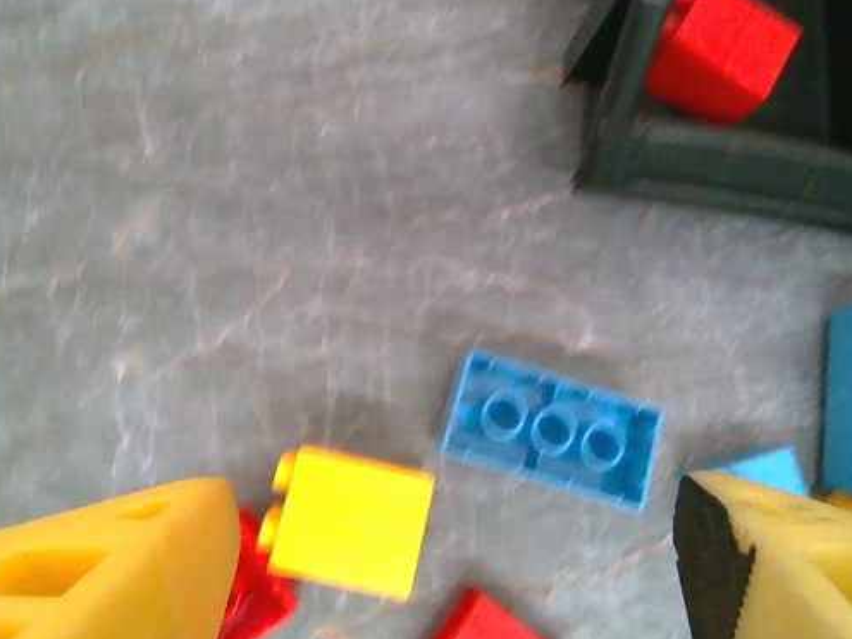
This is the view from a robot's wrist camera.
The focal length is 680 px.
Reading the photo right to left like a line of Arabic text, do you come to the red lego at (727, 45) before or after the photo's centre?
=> Before
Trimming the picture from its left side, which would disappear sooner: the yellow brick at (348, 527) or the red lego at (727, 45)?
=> The yellow brick
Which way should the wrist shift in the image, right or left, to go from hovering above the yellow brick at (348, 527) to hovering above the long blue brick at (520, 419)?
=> Right
